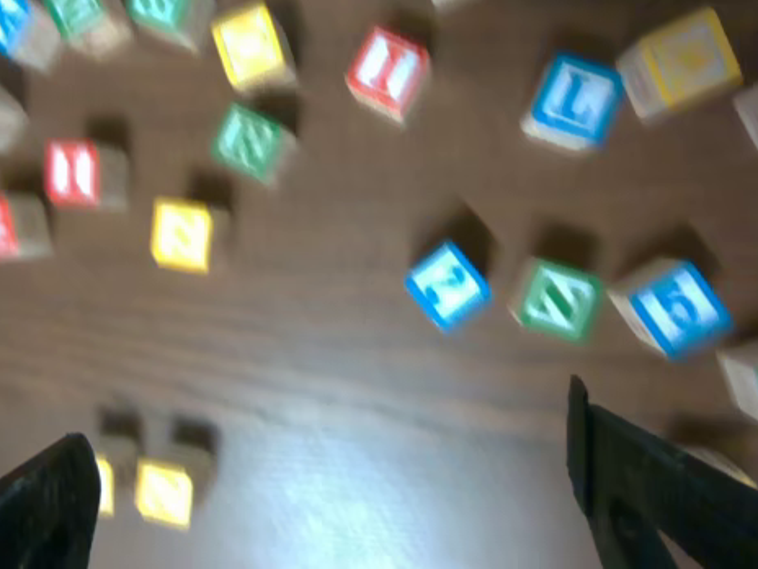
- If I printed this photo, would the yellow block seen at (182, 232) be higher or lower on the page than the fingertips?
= Higher
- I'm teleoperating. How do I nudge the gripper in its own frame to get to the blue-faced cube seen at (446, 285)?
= Right 6.0 centimeters / down 3.8 centimeters / forward 15.2 centimeters
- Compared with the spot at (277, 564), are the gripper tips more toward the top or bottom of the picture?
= Top
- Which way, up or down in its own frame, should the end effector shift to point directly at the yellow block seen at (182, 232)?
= Down
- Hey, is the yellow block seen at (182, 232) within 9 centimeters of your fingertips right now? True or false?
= False
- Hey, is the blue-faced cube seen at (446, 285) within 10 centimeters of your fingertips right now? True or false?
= False
